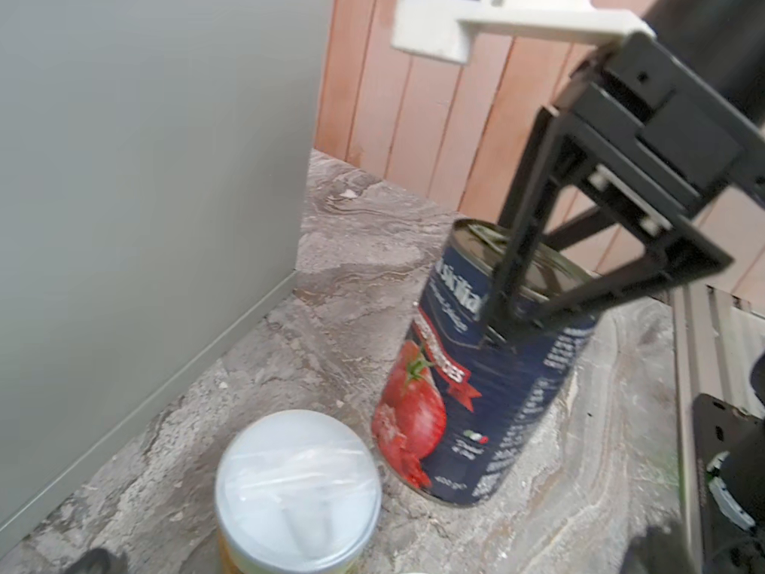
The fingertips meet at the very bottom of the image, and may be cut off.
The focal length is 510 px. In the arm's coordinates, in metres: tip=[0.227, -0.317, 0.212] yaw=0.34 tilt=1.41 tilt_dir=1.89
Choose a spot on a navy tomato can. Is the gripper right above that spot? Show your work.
Navy tomato can: pixel (488, 376)
Spot straight below the gripper: below the image
Offset right in the image: about 0.060 m
Offset up in the image: about 0.100 m
Image right, in the arm's axes = (cos(yaw), sin(yaw)) = (cos(0.34), sin(0.34)) = (0.943, 0.333)
Image up, in the arm's axes = (-sin(yaw), cos(yaw)) = (-0.333, 0.943)
Move = offset right * image right + offset up * image up = 0.060 * (0.943, 0.333) + 0.100 * (-0.333, 0.943) = (0.023, 0.114) m
Goal = tip + move = (0.227, -0.317) + (0.023, 0.114) = (0.250, -0.203) m
Distance to move = sqrt(0.023^2 + 0.114^2) = 0.116 m
Lined up (within 0.02 m)? 0.116 >= 0.02, so no
